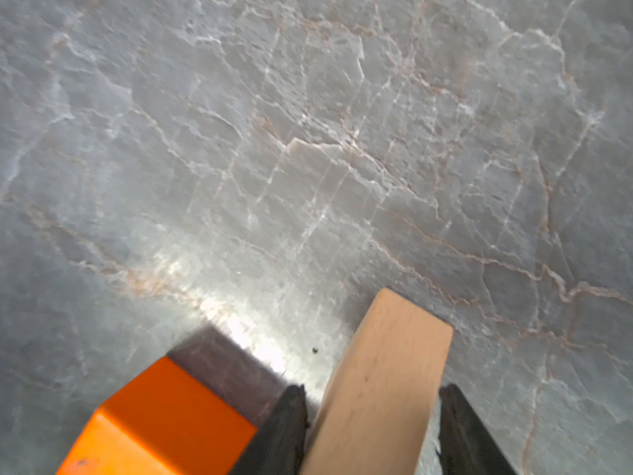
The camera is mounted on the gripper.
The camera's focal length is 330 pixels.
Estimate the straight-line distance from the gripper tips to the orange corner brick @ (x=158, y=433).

66 mm

